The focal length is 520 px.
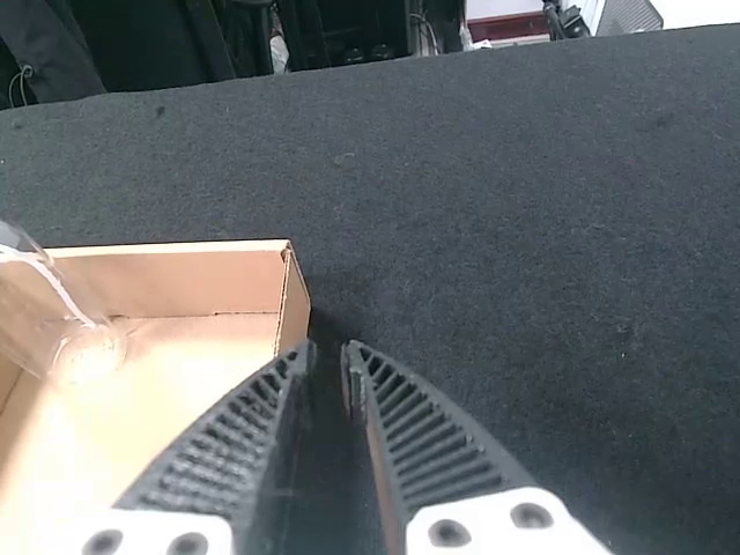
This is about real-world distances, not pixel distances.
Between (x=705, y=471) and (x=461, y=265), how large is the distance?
142mm

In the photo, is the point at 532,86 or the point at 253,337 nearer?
the point at 253,337

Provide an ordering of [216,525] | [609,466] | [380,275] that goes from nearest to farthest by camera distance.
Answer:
1. [216,525]
2. [609,466]
3. [380,275]

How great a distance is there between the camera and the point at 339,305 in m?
0.277

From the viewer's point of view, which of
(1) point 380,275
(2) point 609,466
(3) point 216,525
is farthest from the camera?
(1) point 380,275

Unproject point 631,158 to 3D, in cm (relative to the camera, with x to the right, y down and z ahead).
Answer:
(15.3, -7.2, 31.7)

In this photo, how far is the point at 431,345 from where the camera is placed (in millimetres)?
258

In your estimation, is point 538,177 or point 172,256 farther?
point 538,177

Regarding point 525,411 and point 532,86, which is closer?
point 525,411

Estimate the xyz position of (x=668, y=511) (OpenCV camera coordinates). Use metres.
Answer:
(0.114, 0.092, 0.206)

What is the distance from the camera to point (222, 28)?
0.785m

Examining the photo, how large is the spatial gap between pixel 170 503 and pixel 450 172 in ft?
0.897

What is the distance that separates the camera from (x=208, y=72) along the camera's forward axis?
772mm

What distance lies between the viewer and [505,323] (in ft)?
0.857

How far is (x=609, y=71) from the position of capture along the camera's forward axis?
366 mm

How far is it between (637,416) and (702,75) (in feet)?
0.849

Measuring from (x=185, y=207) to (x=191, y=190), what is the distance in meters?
0.015

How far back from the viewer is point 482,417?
23.5 centimetres

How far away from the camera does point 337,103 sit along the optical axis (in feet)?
1.232

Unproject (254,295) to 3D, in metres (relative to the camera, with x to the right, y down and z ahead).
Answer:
(-0.063, 0.009, 0.265)

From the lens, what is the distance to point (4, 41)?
478mm

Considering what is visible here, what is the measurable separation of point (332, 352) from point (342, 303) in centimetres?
2.9

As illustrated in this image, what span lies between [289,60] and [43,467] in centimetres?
114.4
